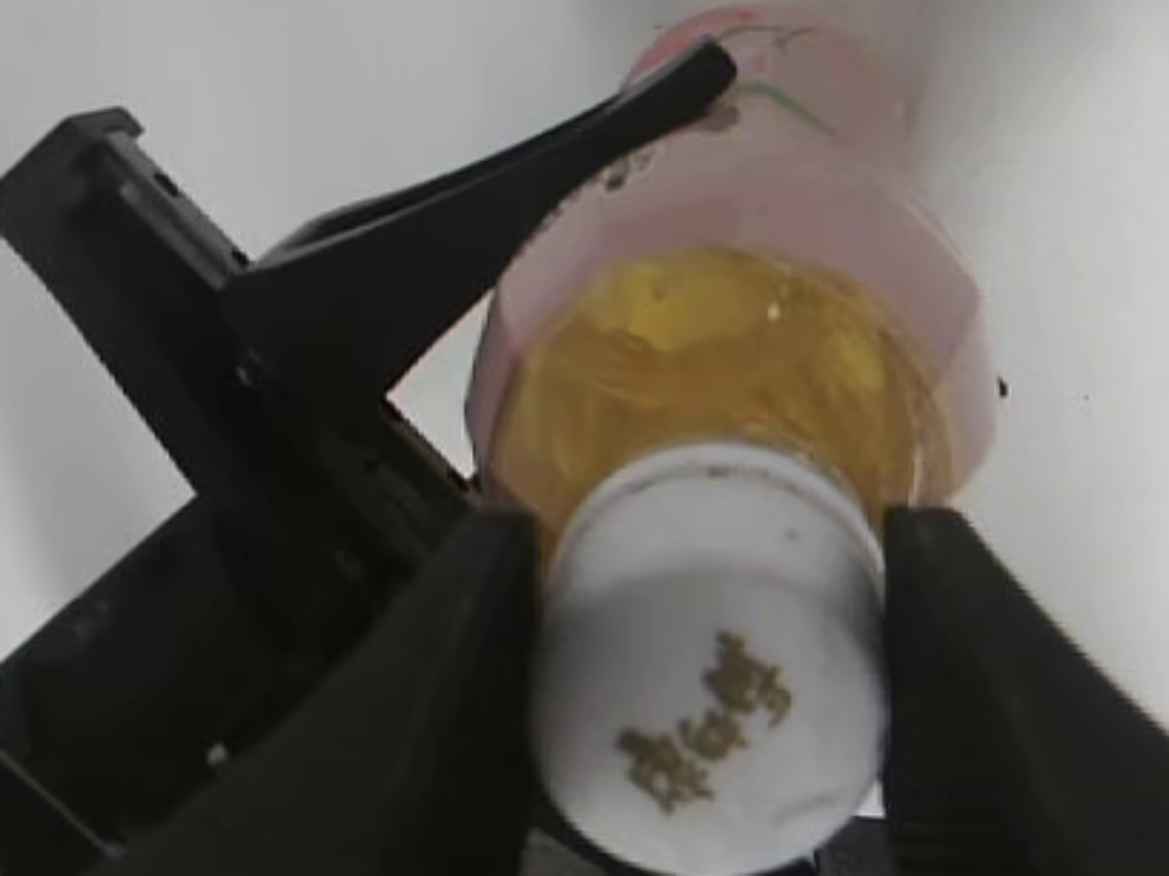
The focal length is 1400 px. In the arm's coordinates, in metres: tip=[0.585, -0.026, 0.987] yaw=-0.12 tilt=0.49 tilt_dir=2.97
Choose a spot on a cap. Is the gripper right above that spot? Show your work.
Cap: at (709, 671)
Going straight down, the gripper lands at: (715, 612)
Error right in the image: about 0.004 m
Error up in the image: about 0.001 m
Image right, in the arm's axes = (cos(yaw), sin(yaw)) = (cos(-0.12), sin(-0.12)) = (0.993, -0.120)
Image up, in the arm's axes = (-sin(yaw), cos(yaw)) = (0.120, 0.993)
Move = error right * image right + error up * image up = 0.004 * (0.993, -0.120) + 0.001 * (0.120, 0.993) = (0.004, 0.001) m
New position = tip + move = (0.585, -0.026) + (0.004, 0.001) = (0.589, -0.025) m
Distance to move = sqrt(0.004^2 + 0.001^2) = 0.004 m
Lined up (within 0.02 m)? 0.004 < 0.02, so yes
